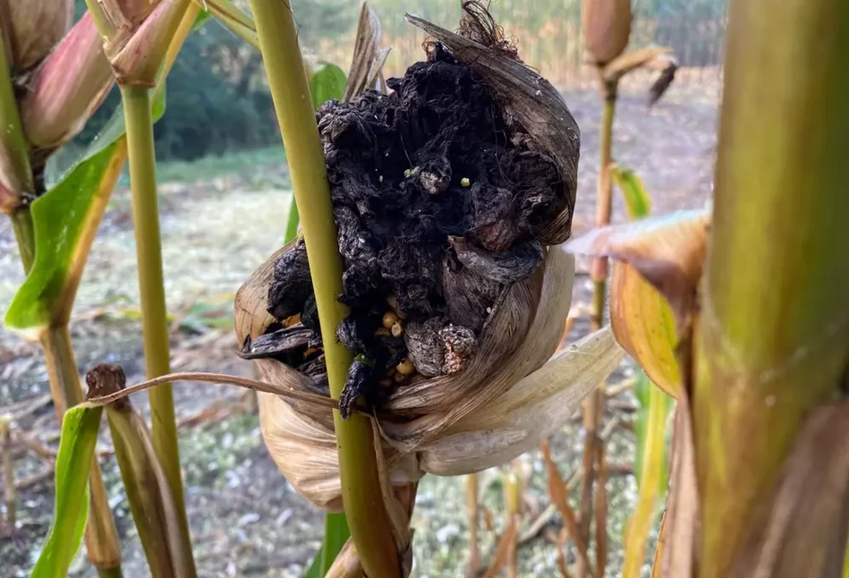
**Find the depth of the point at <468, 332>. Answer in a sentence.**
The distance from the camera to the point at <468, 332> is 326 mm.

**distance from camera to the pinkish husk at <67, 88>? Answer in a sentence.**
The estimated depth of the pinkish husk at <67, 88> from the camera is 486 mm.

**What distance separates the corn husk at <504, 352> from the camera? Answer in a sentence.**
The picture puts the corn husk at <504, 352> at a depth of 339 mm.

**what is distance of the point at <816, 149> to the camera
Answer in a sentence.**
The picture puts the point at <816, 149> at a depth of 202 mm.

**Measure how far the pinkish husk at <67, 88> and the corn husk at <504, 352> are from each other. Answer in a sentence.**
The corn husk at <504, 352> lies at a distance from the pinkish husk at <67, 88> of about 315 mm.

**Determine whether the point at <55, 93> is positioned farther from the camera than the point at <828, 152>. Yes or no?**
Yes

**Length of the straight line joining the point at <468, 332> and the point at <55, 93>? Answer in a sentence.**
Taking depth into account, the point at <468, 332> and the point at <55, 93> are 308 mm apart.

